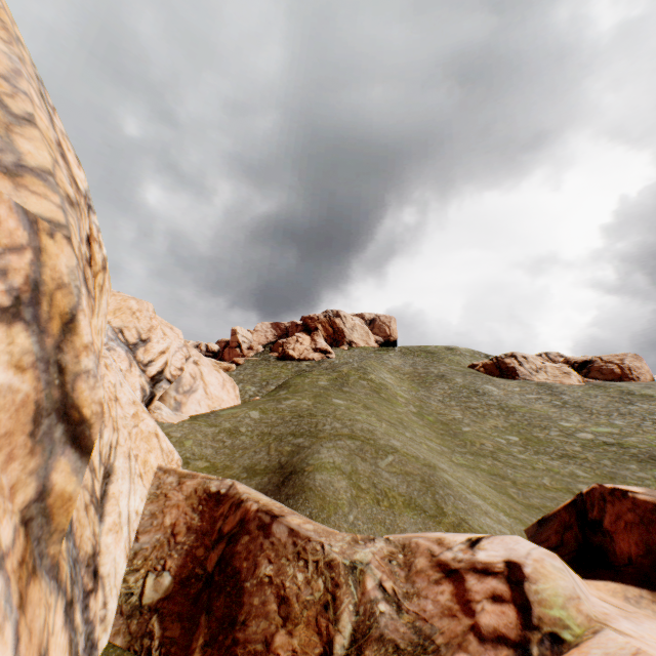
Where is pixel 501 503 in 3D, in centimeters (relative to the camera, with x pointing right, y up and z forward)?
(730, -739, 1379)

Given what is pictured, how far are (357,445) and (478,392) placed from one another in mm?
31190

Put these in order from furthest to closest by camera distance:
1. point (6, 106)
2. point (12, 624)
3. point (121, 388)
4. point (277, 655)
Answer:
point (121, 388) > point (277, 655) > point (6, 106) > point (12, 624)

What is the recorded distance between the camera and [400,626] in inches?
245

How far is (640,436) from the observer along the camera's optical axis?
2567 cm

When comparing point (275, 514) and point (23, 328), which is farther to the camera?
point (275, 514)

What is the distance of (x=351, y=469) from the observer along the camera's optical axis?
13.2 metres

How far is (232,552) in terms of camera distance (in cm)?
811

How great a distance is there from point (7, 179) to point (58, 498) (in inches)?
168

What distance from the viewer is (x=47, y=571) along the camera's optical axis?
420 centimetres

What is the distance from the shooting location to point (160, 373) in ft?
63.0

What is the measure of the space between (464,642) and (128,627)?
7.38m

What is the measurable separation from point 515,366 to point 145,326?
5712 cm

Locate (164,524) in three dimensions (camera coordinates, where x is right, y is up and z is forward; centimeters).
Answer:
(-507, -608, 1016)

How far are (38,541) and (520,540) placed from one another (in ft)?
29.3

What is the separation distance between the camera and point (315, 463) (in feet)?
44.3

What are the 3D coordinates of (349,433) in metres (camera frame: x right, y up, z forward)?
(1.09, -5.43, 16.95)

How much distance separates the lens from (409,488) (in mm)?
12555

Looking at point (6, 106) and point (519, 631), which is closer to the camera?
point (6, 106)

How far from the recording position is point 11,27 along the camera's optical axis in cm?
562

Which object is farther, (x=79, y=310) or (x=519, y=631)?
(x=519, y=631)

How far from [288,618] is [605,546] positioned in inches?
356

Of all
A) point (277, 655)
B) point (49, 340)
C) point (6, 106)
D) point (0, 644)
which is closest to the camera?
point (0, 644)
